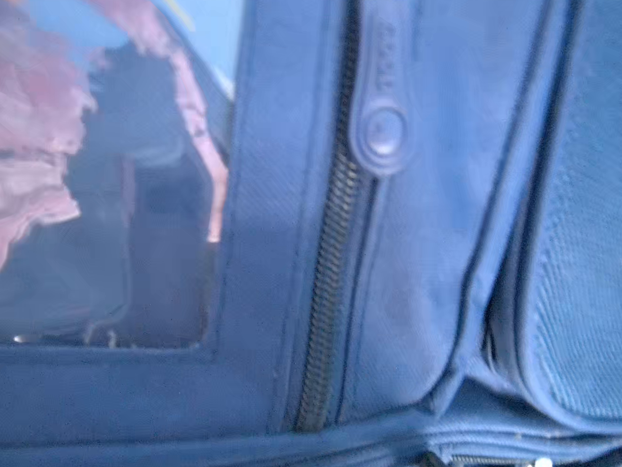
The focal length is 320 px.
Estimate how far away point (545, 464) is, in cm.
10.4
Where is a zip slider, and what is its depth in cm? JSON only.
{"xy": [382, 139], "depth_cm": 6.8}
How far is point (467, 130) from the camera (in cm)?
7.1
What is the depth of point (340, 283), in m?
0.083
